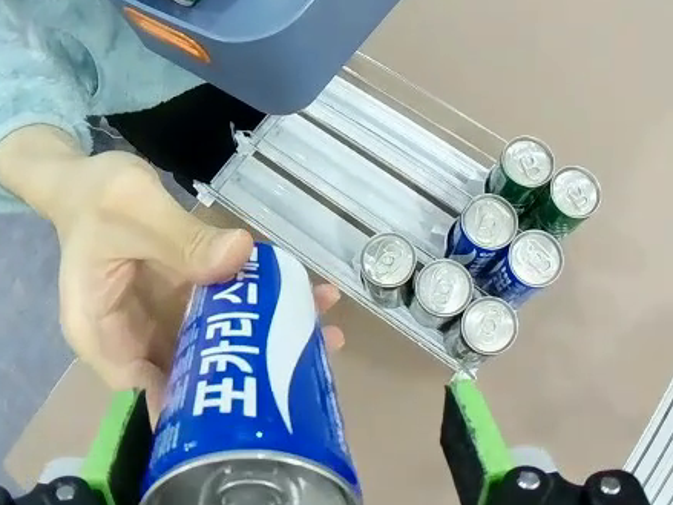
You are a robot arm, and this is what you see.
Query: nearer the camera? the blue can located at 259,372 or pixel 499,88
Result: The blue can located at 259,372, by the look of it.
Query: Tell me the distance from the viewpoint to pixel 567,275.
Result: It's roughly 60.6cm from the lens.
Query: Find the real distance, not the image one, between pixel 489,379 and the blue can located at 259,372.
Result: I get 50.1cm.
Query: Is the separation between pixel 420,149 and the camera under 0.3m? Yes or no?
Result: no
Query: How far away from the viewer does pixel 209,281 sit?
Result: Maybe 19.1cm.
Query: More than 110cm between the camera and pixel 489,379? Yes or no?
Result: no
